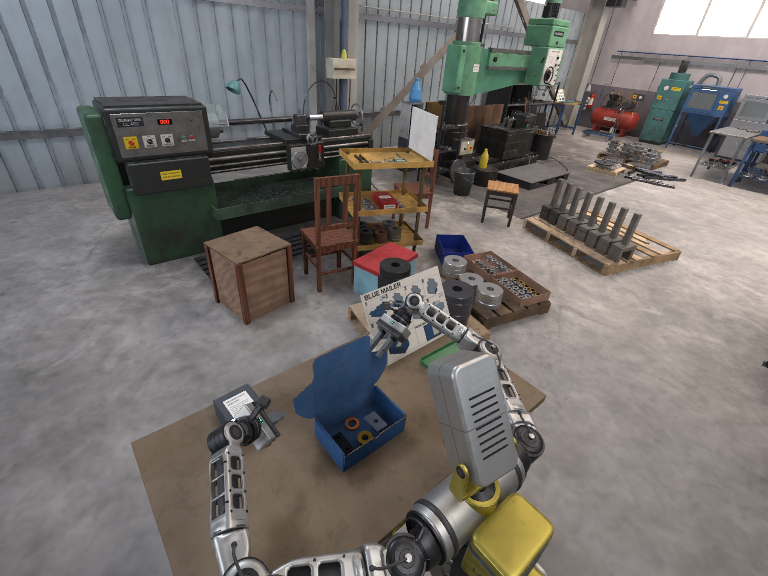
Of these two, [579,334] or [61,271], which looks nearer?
[579,334]

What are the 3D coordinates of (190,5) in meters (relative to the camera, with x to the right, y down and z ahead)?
(-2.502, -3.653, 4.967)

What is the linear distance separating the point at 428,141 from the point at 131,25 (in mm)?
4179

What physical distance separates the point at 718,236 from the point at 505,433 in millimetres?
6075

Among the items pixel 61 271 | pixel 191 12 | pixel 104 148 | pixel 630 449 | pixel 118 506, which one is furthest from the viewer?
pixel 191 12

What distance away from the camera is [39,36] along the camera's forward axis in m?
4.254

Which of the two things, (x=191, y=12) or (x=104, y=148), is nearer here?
(x=104, y=148)

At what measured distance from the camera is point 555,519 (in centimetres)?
184.9

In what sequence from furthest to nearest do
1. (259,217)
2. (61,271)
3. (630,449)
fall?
1. (259,217)
2. (61,271)
3. (630,449)

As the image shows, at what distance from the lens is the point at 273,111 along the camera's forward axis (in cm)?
625.3

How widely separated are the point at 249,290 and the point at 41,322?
1507 millimetres

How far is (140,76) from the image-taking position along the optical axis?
196.40 inches

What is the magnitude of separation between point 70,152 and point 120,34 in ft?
5.180

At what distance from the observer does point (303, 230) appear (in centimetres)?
332.7

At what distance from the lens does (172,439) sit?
1.186 meters

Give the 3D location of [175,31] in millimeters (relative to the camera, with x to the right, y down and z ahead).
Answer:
(-2708, -3332, 4989)

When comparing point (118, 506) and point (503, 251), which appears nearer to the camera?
point (118, 506)

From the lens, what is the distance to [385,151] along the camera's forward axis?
3.720 metres

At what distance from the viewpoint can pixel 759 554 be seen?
5.836 feet

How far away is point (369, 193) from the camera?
389.7cm

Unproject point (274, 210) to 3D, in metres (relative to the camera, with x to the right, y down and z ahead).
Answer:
(-1.208, -0.855, 4.237)

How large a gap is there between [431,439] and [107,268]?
3.480 m

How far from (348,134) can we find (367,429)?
3813 mm
